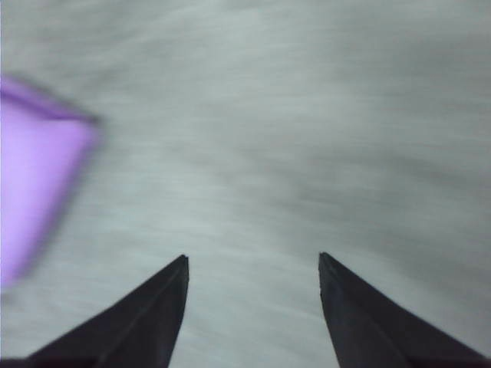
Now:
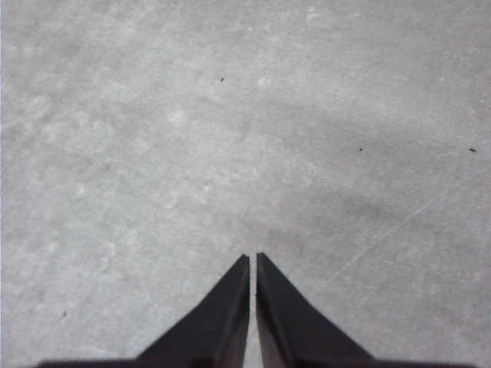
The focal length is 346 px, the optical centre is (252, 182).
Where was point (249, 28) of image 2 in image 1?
out of view
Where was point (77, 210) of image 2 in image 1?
[274, 133]
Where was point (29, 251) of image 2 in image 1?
[215, 181]
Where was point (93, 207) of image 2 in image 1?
[297, 131]
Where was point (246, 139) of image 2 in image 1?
out of view
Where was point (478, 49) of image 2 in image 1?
out of view
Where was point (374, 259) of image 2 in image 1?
out of view
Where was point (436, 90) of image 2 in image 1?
out of view
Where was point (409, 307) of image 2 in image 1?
out of view
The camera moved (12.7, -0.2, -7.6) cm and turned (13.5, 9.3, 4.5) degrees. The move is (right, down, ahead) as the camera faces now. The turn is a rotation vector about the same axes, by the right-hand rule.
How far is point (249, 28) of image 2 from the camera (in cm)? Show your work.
Match in image 1: out of view, so can't triangulate
Depth ~ 34.7 cm
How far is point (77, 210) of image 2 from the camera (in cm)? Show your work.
Match in image 1: (274, 133)
Lens distortion: small
Without the rotation = (274, 133) rotated by (-13.5, -9.3, -4.5) degrees = (217, 216)
Disparity in x = 217 - 77 = 140 px
Pixels from centre = 217 - 252 = -35 px
Depth = (focal length * move right - pixels from centre * move ahead) / disparity = (346 * 12.7 - (-35) * (-7.6)) / 140 = (4394.2 - 266) / 140 = 4128.2 / 140 = 29.5 cm
